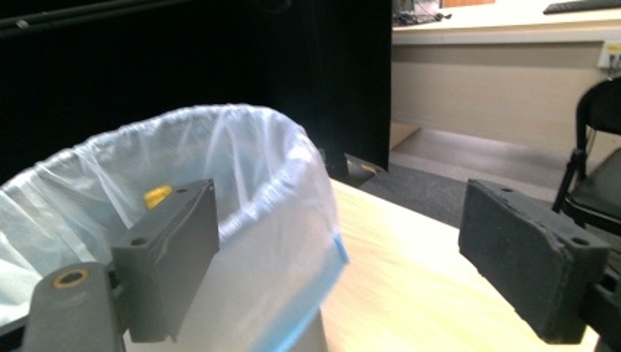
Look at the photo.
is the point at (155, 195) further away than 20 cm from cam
yes
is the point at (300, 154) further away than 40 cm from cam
no
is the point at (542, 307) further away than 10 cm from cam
no
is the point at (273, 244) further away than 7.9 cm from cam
yes
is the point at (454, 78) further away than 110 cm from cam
yes
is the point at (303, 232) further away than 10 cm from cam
yes
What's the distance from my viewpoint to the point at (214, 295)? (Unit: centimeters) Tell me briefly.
That's 14 cm.
